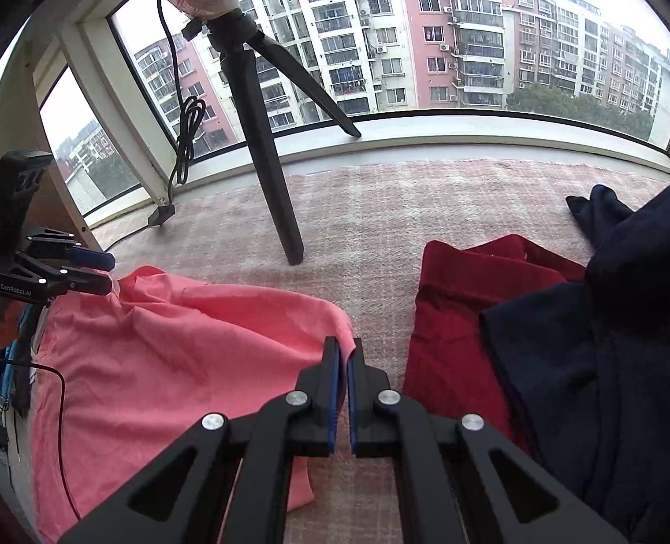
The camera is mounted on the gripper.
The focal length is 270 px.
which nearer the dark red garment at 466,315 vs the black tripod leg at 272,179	dark red garment
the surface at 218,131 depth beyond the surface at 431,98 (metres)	0.057
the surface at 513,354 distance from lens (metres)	0.102
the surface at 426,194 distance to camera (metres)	0.213
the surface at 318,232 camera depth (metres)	0.216
